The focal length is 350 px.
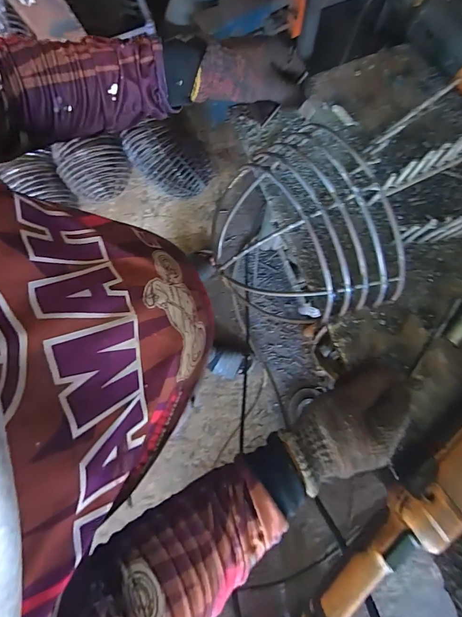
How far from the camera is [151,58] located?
0.307 metres

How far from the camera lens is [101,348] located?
0.274 metres

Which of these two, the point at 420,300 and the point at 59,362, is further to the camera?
the point at 420,300

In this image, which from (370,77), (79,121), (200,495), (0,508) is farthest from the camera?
(370,77)

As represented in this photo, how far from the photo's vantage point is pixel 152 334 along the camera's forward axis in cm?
32.1

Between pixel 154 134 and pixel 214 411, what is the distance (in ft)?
3.357

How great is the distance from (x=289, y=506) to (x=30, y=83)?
46.4 cm

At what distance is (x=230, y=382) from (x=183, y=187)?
728 millimetres

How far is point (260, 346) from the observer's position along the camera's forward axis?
132.6 cm

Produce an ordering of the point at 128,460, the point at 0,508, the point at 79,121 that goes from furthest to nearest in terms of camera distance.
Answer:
the point at 79,121 → the point at 128,460 → the point at 0,508

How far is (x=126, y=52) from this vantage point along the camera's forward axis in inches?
11.86

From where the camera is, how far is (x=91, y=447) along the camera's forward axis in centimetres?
24.7

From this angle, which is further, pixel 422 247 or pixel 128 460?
pixel 422 247

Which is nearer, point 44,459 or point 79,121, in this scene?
point 44,459

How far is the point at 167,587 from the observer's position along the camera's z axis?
1.107ft

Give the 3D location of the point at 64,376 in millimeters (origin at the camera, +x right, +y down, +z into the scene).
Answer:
(-102, 35, 245)

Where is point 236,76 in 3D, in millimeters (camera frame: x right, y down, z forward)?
(5, -247, 319)

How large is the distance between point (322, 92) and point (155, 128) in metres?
0.961

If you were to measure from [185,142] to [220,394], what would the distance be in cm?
97.0

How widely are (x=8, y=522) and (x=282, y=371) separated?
3.964 feet

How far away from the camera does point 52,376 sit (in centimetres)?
23.8

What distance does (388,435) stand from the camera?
14.61 inches

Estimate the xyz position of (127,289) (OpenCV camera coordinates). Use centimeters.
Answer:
(-8.5, -2.3, 30.6)
